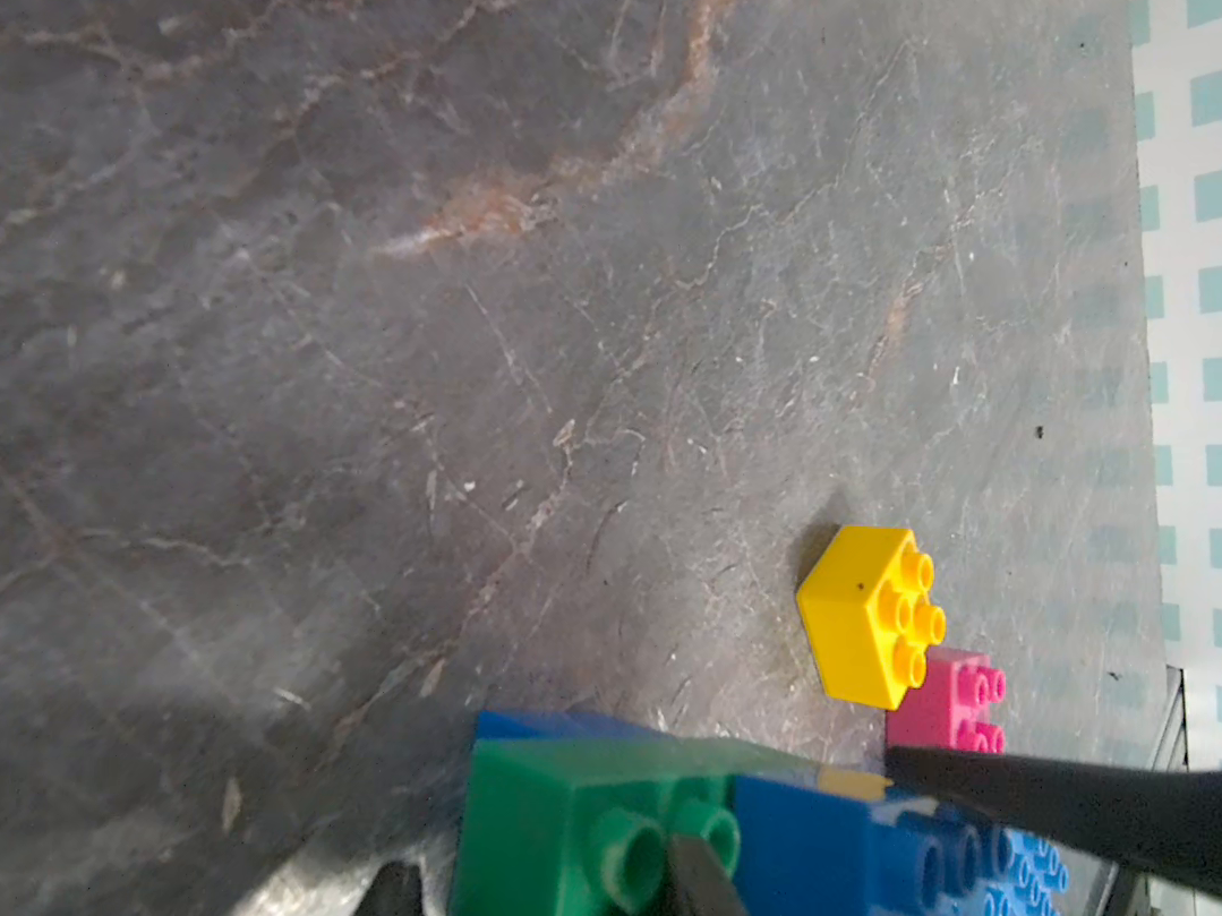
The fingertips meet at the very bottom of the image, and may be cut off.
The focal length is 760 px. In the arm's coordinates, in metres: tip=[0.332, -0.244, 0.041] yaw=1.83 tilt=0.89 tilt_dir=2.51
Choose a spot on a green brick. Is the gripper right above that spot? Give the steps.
Green brick: pixel (574, 809)
Going straight down, the gripper lands at: (528, 905)
Gap right in the picture: about -0.002 m
Gap up in the picture: about 0.014 m
Picture right, in the arm's axes = (cos(yaw), sin(yaw)) = (cos(1.83), sin(1.83)) = (-0.256, 0.967)
Picture up, in the arm's axes = (-sin(yaw), cos(yaw)) = (-0.967, -0.256)
Move = gap right * picture right + gap up * picture up = -0.002 * (-0.256, 0.967) + 0.014 * (-0.967, -0.256) = (-0.013, -0.006) m
Target = tip + move = (0.332, -0.244) + (-0.013, -0.006) = (0.319, -0.250) m
Distance to move = sqrt((-0.013)^2 + (-0.006)^2) = 0.014 m
Lined up (within 0.02 m)? 0.014 < 0.02, so yes
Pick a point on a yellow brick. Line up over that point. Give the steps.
Yellow brick: pixel (870, 615)
Going straight down, the gripper lands at: (528, 905)
Gap right in the picture: about 0.121 m
Gap up in the picture: about 0.022 m
Picture right, in the arm's axes = (cos(yaw), sin(yaw)) = (cos(1.83), sin(1.83)) = (-0.256, 0.967)
Picture up, in the arm's axes = (-sin(yaw), cos(yaw)) = (-0.967, -0.256)
Move = gap right * picture right + gap up * picture up = 0.121 * (-0.256, 0.967) + 0.022 * (-0.967, -0.256) = (-0.052, 0.111) m
Target = tip + move = (0.332, -0.244) + (-0.052, 0.111) = (0.280, -0.133) m
Distance to move = sqrt((-0.052)^2 + 0.111^2) = 0.123 m
Already lined up (within 0.02 m)? 0.123 >= 0.02, so no
